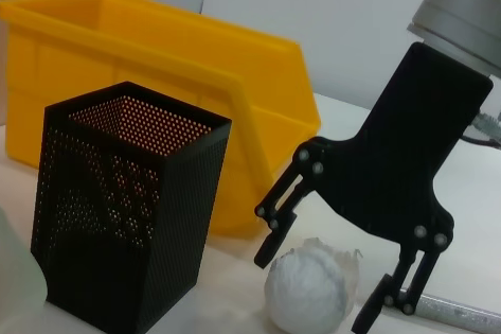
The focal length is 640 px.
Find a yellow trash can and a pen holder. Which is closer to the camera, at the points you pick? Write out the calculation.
Yellow trash can: pixel (77, 44), depth: about 43.0 cm
Pen holder: pixel (132, 158), depth: about 30.1 cm
Depths: 30.1 < 43.0
Answer: pen holder
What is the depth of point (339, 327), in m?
0.39
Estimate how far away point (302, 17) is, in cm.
83.8
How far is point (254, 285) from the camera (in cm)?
40.6
